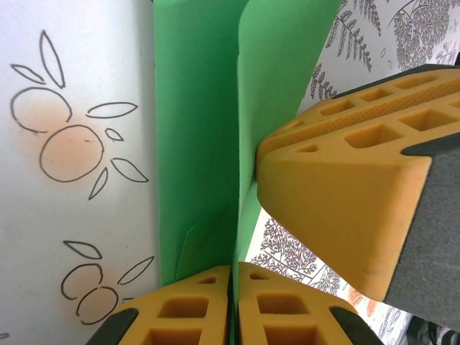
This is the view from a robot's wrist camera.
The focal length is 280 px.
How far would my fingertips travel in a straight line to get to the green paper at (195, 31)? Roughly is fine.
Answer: Close to 7 cm.
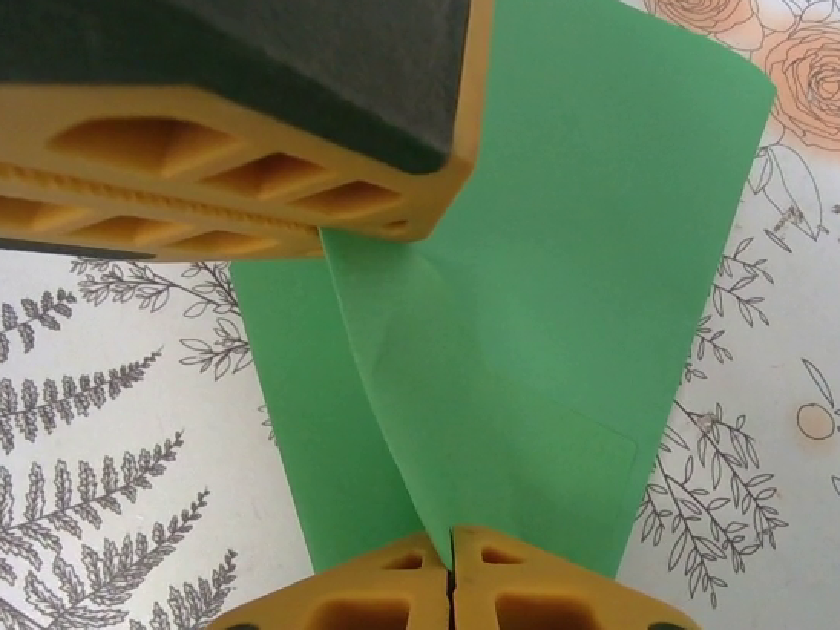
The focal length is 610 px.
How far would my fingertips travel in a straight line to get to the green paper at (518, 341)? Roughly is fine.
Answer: Close to 5 cm.
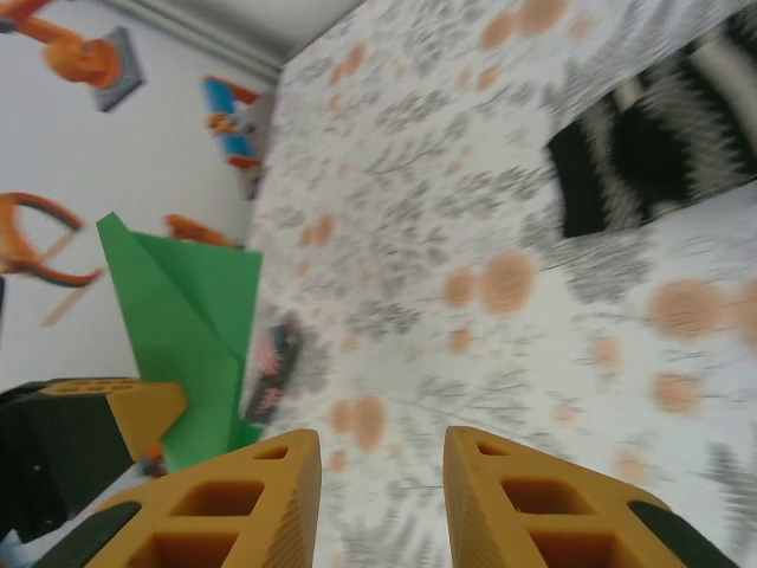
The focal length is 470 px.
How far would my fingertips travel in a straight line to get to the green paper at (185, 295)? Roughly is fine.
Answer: Close to 19 cm.
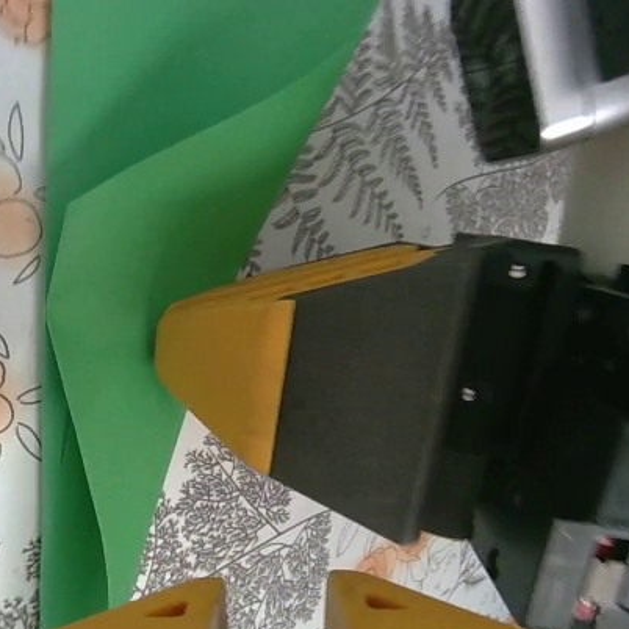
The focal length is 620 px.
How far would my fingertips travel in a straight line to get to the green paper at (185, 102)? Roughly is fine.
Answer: Close to 11 cm.
